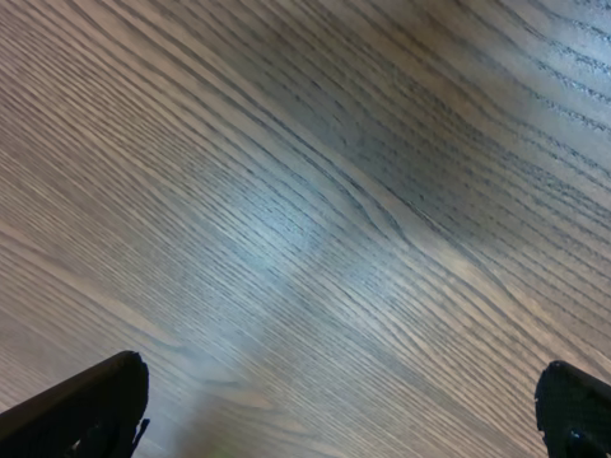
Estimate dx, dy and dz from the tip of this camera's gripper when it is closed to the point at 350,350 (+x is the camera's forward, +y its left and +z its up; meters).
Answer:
(0.122, -0.016, -0.030)

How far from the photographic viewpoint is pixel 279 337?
0.23 meters

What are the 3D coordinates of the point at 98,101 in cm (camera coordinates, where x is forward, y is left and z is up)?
(19.1, 9.1, 5.7)

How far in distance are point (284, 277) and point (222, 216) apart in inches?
1.66

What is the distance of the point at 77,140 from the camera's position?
0.676 feet

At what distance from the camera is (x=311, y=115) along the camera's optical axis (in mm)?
163

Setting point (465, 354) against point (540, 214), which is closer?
point (540, 214)

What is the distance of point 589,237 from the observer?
149 mm

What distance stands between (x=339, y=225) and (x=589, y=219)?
99 mm

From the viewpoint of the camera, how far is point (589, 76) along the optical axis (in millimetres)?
126

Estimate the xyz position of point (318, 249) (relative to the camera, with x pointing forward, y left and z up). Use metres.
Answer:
(0.192, -0.007, -0.010)

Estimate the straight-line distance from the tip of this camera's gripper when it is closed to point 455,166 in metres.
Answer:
0.10

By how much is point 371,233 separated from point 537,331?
0.09 metres

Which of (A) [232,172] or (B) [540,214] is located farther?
(A) [232,172]

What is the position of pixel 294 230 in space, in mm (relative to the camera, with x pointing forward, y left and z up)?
(191, 4, -1)

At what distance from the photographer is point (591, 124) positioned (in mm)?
132

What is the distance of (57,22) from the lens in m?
0.18

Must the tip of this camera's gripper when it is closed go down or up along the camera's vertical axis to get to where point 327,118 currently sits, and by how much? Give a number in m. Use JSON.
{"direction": "up", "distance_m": 0.077}

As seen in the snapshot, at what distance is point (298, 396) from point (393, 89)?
7.28 inches

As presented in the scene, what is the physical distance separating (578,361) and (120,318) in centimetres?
25.3

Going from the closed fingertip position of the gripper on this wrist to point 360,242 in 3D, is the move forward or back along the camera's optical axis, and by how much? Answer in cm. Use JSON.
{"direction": "forward", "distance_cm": 8.9}

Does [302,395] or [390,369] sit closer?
[390,369]

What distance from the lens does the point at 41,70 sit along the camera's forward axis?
0.19 metres

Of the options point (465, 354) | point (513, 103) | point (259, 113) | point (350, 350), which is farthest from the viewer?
point (350, 350)

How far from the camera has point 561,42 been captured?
124 mm

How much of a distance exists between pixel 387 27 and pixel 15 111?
0.591ft

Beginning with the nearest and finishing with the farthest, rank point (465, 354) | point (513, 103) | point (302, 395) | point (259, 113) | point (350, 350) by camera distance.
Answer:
1. point (513, 103)
2. point (259, 113)
3. point (465, 354)
4. point (350, 350)
5. point (302, 395)
